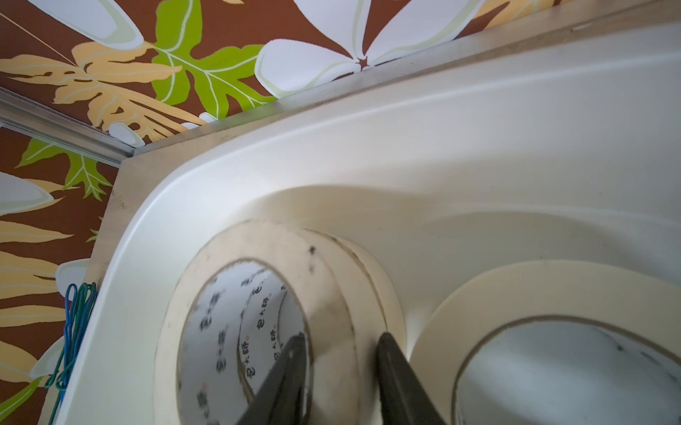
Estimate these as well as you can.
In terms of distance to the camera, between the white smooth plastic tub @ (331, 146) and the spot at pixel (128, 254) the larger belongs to the spot at pixel (128, 254).
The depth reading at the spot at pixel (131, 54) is 25.1 cm.
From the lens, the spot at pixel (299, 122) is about 10.0 cm away.
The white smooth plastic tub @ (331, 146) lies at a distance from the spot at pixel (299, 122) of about 1.6 cm.
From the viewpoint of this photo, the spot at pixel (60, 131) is 36.5 cm away.
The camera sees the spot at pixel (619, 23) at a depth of 14.9 cm.
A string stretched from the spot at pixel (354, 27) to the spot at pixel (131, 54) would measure 23.7 cm.
